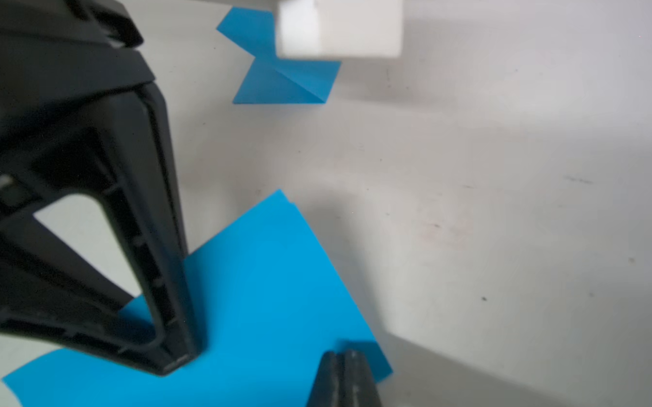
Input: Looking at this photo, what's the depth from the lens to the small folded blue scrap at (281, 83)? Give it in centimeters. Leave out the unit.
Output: 18.1
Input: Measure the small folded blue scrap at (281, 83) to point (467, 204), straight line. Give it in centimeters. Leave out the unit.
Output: 11.7
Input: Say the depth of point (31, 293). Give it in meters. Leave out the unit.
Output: 0.087
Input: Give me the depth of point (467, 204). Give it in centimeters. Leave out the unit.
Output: 12.1
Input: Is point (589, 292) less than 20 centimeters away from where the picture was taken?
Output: Yes
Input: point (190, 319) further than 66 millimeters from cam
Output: Yes
